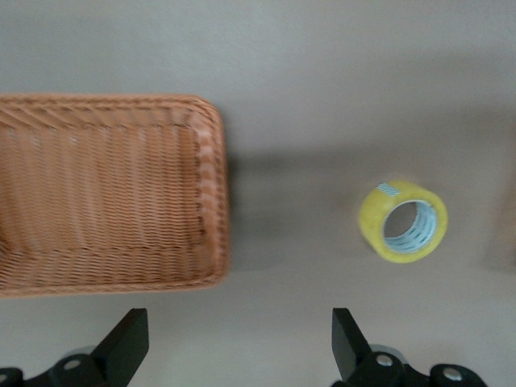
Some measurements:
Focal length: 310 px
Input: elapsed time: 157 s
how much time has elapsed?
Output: 157 seconds have elapsed.
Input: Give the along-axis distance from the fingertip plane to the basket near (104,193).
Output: about 26.1 cm
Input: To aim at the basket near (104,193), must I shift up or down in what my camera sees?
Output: up
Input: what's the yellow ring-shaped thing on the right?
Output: a roll of tape
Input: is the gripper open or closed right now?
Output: it's open, with the two black fingers spread apart.
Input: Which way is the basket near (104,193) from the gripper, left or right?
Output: left
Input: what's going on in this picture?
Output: a brown woven basket and a roll of yellow tape sit on a pale grey surface, with two black gripper fingers at the bottom edge.
